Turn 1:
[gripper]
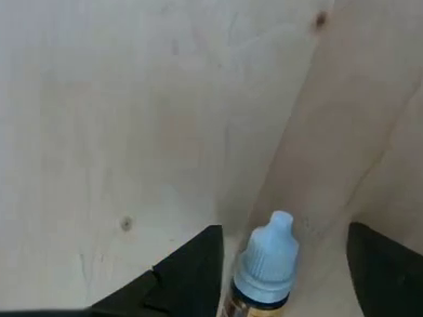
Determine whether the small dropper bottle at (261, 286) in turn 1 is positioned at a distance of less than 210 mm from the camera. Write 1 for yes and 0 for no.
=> 1
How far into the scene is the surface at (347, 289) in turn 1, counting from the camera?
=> 101 mm
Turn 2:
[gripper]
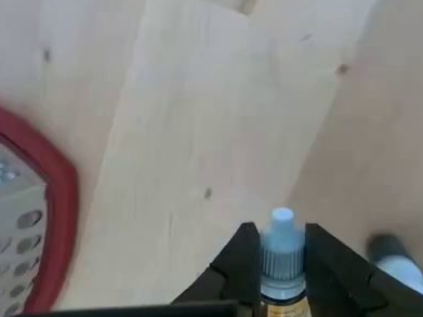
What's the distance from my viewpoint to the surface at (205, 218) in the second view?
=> 168 mm
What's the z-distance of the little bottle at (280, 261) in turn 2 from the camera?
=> 92 mm
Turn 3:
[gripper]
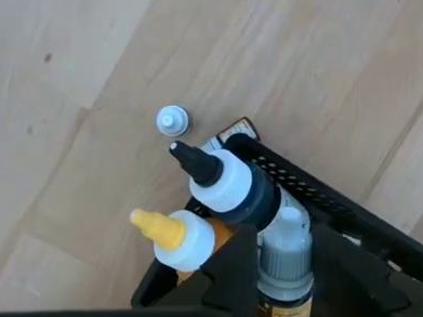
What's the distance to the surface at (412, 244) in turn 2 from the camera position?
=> 148 mm
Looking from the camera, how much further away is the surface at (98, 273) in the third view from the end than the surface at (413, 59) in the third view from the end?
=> 47 mm
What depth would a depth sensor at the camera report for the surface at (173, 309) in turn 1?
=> 61 mm
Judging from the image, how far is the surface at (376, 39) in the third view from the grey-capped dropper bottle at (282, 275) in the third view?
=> 191 mm
